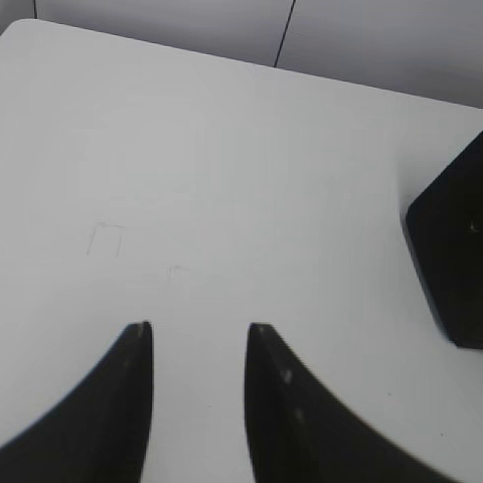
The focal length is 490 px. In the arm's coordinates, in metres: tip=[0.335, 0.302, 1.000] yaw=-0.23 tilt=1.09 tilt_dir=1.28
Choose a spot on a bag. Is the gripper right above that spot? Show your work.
Bag: pixel (467, 262)
Where the gripper would land: below the image
Gap right in the image ≈ 0.225 m
Gap up in the image ≈ 0.179 m
Image right, in the arm's axes = (cos(yaw), sin(yaw)) = (cos(-0.23), sin(-0.23)) = (0.974, -0.228)
Image up, in the arm's axes = (-sin(yaw), cos(yaw)) = (0.228, 0.974)
Move = gap right × image right + gap up × image up = 0.225 × (0.974, -0.228) + 0.179 × (0.228, 0.974) = (0.260, 0.123) m
Target = tip + move = (0.335, 0.302) + (0.260, 0.123) = (0.595, 0.425) m
Distance to move = √(0.260² + 0.123²) = 0.288 m
Lined up (within 0.02 m)? 0.288 ≥ 0.02, so no
